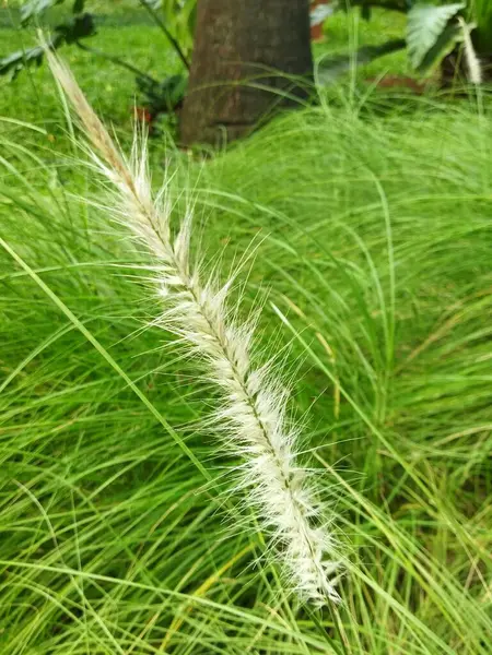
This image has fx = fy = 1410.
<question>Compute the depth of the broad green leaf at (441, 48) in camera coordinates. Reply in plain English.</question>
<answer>The camera is separated from the broad green leaf at (441, 48) by 411 centimeters.</answer>
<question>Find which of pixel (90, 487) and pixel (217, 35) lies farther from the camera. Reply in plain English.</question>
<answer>Of pixel (90, 487) and pixel (217, 35), the more remote from the camera is pixel (217, 35).</answer>
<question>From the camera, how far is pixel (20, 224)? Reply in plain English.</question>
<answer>Pixel (20, 224) is at a depth of 235 centimeters.</answer>
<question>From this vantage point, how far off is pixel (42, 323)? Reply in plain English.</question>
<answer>The camera is separated from pixel (42, 323) by 219 centimeters.</answer>
